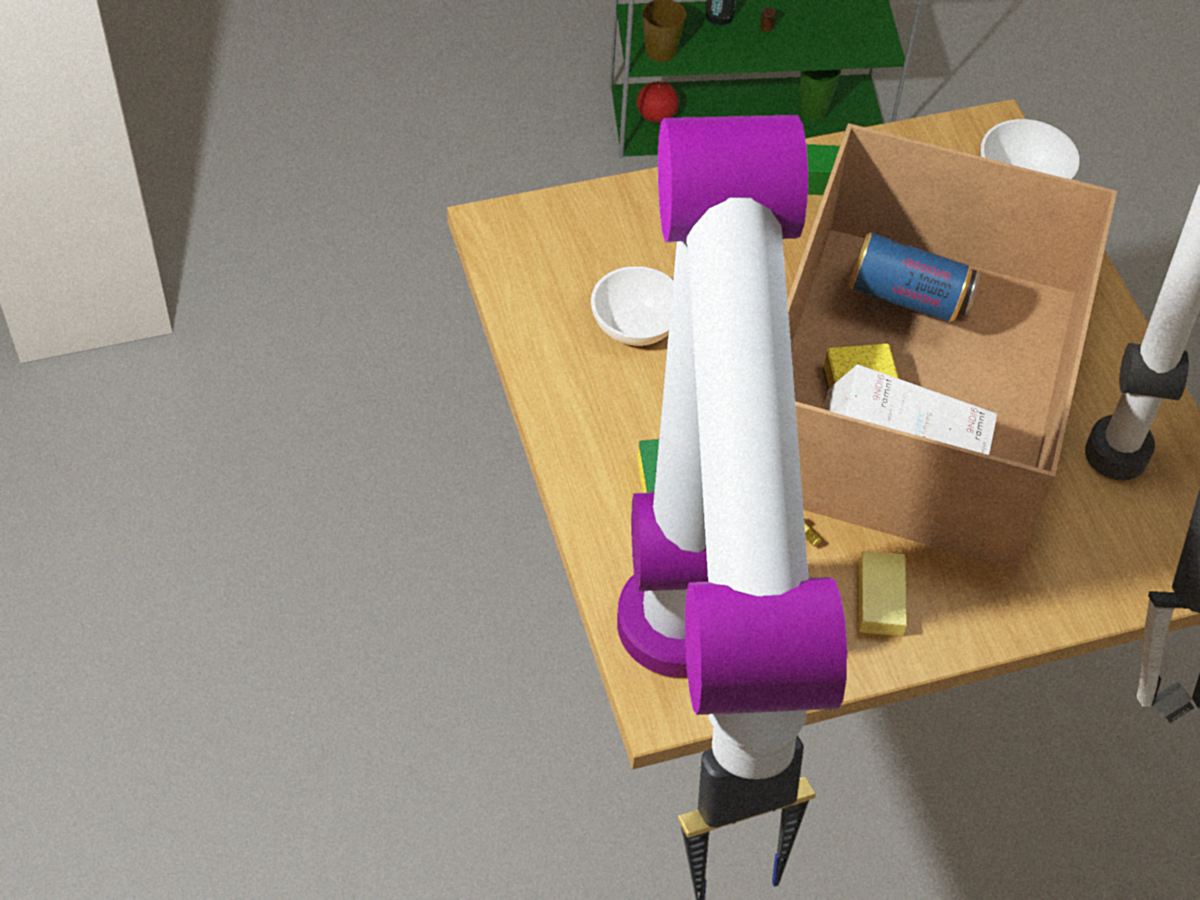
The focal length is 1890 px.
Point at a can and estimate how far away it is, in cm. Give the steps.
Position in the image: (910, 277)
Endpoints: (857, 259), (964, 295)
Apparent span = √((964 − 857)² + (295 − 259)²) = 113 px
Actual span ≈ 12.2 cm
Depth = focal length × actual span ÷ apparent span = 1890 × 12.2 ÷ 113 = 204.1 cm
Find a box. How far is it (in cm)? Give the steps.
Position in the image: (882, 593)
Endpoints: (859, 593), (905, 593)
Apparent span = 905 − 859 = 46 px
Actual span ≈ 4.7 cm
Depth = focal length × actual span ÷ apparent span = 1890 × 4.7 ÷ 46 = 193.1 cm
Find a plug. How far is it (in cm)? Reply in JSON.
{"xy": [1173, 702], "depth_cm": 166.5}
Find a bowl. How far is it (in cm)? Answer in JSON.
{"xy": [634, 305], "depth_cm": 214.3}
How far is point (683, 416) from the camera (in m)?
1.594
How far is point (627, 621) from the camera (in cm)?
186.5
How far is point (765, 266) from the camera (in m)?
1.377
